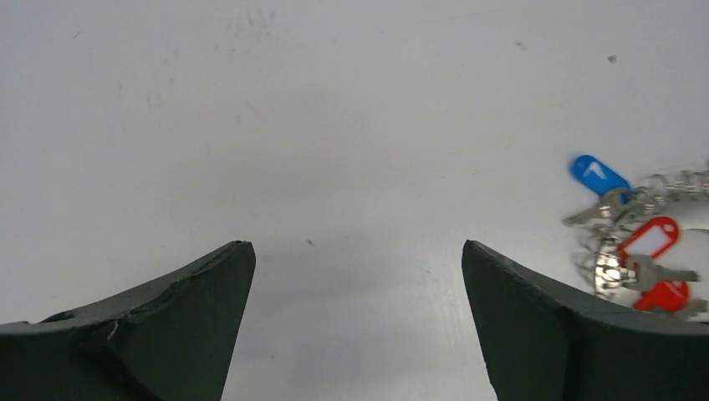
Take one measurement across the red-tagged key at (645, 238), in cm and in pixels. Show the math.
Actual size ≈ 2.3 cm
Endpoints: (637, 229), (659, 255)
Size in pixels = sqrt((659 - 637)^2 + (255 - 229)^2) = 34 px
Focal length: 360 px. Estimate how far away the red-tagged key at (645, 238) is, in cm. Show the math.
Distance from the camera = focal length * actual size / size in pixels = 360 * 2.3 / 34 = 24.4 cm
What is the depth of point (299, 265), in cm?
27.4
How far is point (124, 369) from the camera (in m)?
0.07
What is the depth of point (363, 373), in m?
0.25
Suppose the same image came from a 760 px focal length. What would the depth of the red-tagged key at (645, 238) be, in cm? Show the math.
Distance from the camera = focal length * actual size / size in pixels = 760 * 2.3 / 34 = 51.4 cm
